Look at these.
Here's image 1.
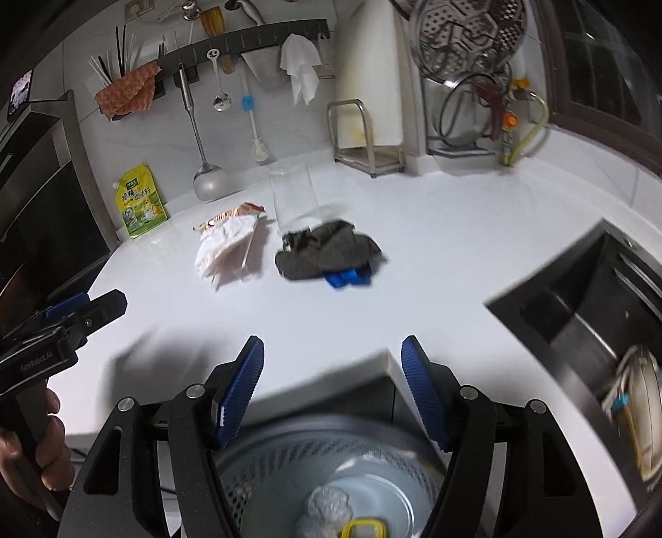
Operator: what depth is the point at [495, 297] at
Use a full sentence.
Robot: The camera is separated from the point at [495, 297] by 0.198 m.
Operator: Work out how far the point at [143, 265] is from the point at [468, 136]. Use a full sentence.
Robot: Measured in 3D, the distance from the point at [143, 265] to the point at [468, 136] is 0.717 m.
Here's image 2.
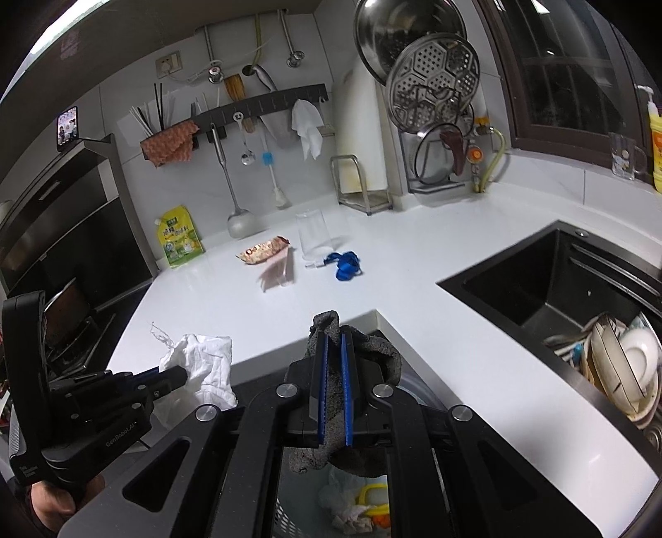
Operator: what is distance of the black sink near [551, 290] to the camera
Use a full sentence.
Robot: Looking through the camera, the black sink near [551, 290] is about 0.443 m away.
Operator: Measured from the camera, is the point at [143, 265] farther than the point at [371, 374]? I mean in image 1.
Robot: Yes
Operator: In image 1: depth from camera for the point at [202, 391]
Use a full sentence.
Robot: The distance between the camera and the point at [202, 391] comes out to 0.072 m.
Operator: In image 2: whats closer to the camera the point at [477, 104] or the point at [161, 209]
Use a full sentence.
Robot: Weighing the point at [477, 104] against the point at [161, 209] for camera distance, the nearer is the point at [477, 104].
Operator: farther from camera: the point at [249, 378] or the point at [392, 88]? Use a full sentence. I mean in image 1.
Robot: Of the point at [249, 378] and the point at [392, 88], the one sitting further away is the point at [392, 88].
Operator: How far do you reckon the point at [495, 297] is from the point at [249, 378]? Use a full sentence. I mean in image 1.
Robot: Going straight from the point at [495, 297] to the point at [249, 378] covers 0.211 m.
